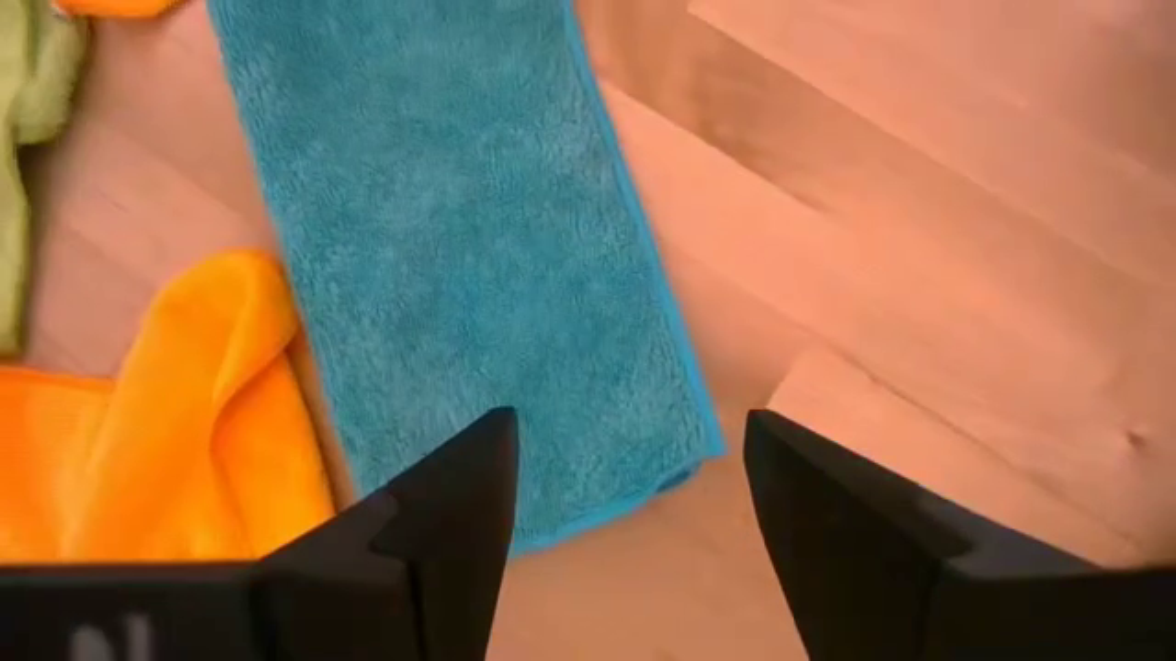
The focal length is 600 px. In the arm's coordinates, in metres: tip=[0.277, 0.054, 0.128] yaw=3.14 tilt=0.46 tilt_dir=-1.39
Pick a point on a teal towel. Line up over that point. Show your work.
Teal towel: at (480, 281)
Going straight down, the gripper lands at: (644, 407)
Offset right in the picture ~ -0.070 m
Offset up in the picture ~ 0.054 m
Picture right, in the arm's axes = (cos(yaw), sin(yaw)) = (cos(3.14), sin(3.14)) = (-1.000, 0.002)
Picture up, in the arm's axes = (-sin(yaw), cos(yaw)) = (-0.002, -1.000)
Move = offset right * picture right + offset up * picture up = -0.070 * (-1.000, 0.002) + 0.054 * (-0.002, -1.000) = (0.070, -0.054) m
Target = tip + move = (0.277, 0.054) + (0.070, -0.054) = (0.347, 0.000) m
Length of the move = sqrt(0.070**2 + (-0.054)**2) = 0.088 m
Lined up before the move (within 0.02 m)? 0.088 >= 0.02, so no
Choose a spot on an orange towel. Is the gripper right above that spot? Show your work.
Orange towel: at (160, 467)
Going straight down, the gripper lands at: (644, 407)
Offset right in the picture ~ -0.202 m
Offset up in the picture ~ -0.025 m
Picture right, in the arm's axes = (cos(yaw), sin(yaw)) = (cos(3.14), sin(3.14)) = (-1.000, 0.002)
Picture up, in the arm's axes = (-sin(yaw), cos(yaw)) = (-0.002, -1.000)
Move = offset right * picture right + offset up * picture up = -0.202 * (-1.000, 0.002) + (-0.025) * (-0.002, -1.000) = (0.202, 0.025) m
Target = tip + move = (0.277, 0.054) + (0.202, 0.025) = (0.479, 0.079) m
Length of the move = sqrt(0.202**2 + 0.025**2) = 0.204 m
Lined up (within 0.02 m)? 0.204 >= 0.02, so no
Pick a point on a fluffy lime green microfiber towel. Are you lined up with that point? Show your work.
Fluffy lime green microfiber towel: at (43, 37)
Going straight down, the gripper lands at: (644, 407)
Offset right in the picture ~ -0.272 m
Offset up in the picture ~ 0.167 m
Picture right, in the arm's axes = (cos(yaw), sin(yaw)) = (cos(3.14), sin(3.14)) = (-1.000, 0.002)
Picture up, in the arm's axes = (-sin(yaw), cos(yaw)) = (-0.002, -1.000)
Move = offset right * picture right + offset up * picture up = -0.272 * (-1.000, 0.002) + 0.167 * (-0.002, -1.000) = (0.272, -0.168) m
Target = tip + move = (0.277, 0.054) + (0.272, -0.168) = (0.549, -0.114) m
Length of the move = sqrt(0.272**2 + (-0.168)**2) = 0.320 m
Lined up (within 0.02 m)? 0.320 >= 0.02, so no
